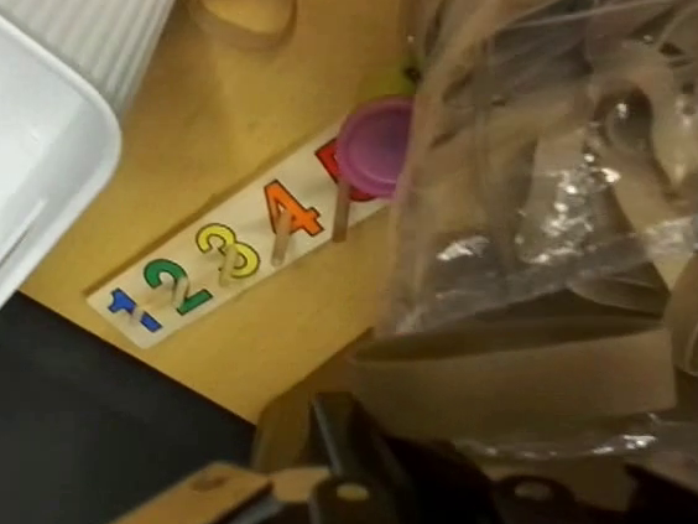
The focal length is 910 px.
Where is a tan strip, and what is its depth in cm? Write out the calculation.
Pixel: (220, 29)
Edges: (189, 9), (297, 9)
Size in the image = 297 − 189 = 108 px
Physical size ≈ 5.1 cm
Distance from the camera = focal length × physical size ÷ size in the image = 910 × 5.1 ÷ 108 = 43.0 cm
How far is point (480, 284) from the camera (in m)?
0.22
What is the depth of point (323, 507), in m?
0.12
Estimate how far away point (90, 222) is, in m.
0.53
